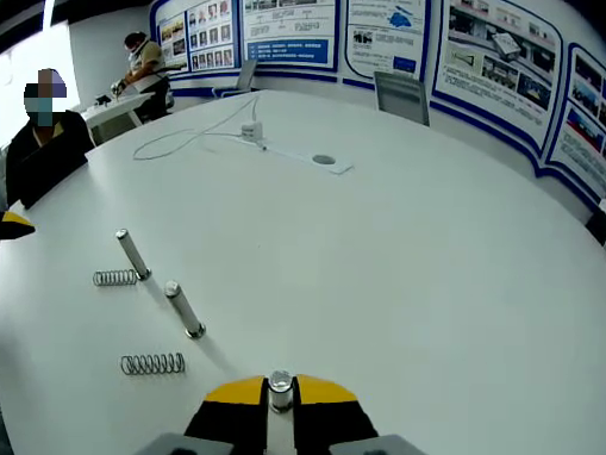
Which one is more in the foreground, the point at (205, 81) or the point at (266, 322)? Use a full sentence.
In the depth comparison of the point at (205, 81) and the point at (266, 322), the closer one is the point at (266, 322).
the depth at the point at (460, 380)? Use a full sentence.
The point at (460, 380) sits 14.8 cm from the camera.
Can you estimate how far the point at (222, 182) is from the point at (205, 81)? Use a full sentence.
In the real scene, the point at (205, 81) and the point at (222, 182) are separated by 348.0 cm, point to point.
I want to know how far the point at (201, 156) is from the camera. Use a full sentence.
The camera is separated from the point at (201, 156) by 43.8 cm.
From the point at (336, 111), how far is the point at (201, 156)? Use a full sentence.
The distance from the point at (336, 111) to the point at (201, 156) is 51.1 cm.
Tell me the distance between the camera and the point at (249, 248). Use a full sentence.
The distance from the camera to the point at (249, 248) comes out to 25.3 cm.
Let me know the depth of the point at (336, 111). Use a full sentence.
Relative to the camera, the point at (336, 111) sits at a depth of 76.6 cm.
